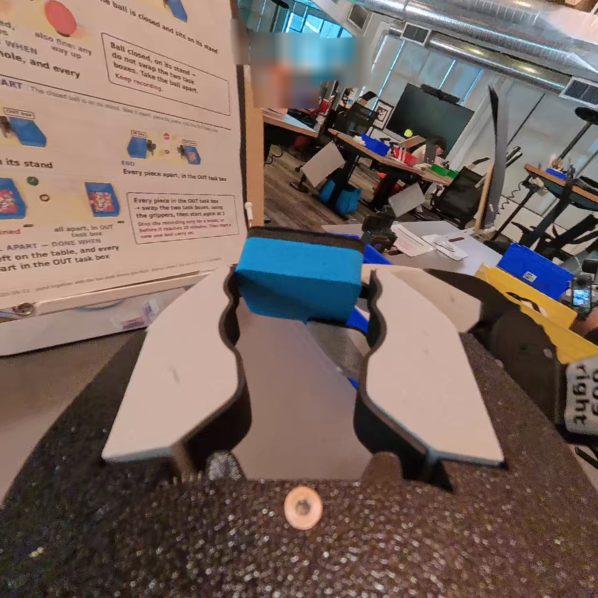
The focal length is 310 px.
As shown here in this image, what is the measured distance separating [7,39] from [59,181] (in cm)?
8.9

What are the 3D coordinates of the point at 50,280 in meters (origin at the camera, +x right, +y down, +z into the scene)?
(-0.190, -0.015, 0.242)

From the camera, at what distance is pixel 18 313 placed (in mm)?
226

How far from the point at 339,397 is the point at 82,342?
12.35 inches

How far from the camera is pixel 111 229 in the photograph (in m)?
0.273

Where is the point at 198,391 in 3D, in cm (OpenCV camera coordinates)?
(-2.3, 2.1, 7.3)

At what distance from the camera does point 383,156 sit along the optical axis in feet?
10.646

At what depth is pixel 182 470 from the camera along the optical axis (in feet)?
0.212

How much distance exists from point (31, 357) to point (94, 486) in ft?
1.122

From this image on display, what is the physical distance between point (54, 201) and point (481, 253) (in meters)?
1.599

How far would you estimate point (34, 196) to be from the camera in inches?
9.06

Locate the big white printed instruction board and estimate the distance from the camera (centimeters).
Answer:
(87,105), 24.6 centimeters

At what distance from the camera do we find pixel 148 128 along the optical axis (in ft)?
0.927

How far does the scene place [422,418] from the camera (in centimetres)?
6.7

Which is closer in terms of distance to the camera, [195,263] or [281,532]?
[281,532]

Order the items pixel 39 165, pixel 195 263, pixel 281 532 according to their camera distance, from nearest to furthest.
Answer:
1. pixel 281 532
2. pixel 39 165
3. pixel 195 263

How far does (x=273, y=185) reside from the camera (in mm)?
3420

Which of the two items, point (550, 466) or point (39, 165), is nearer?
point (550, 466)
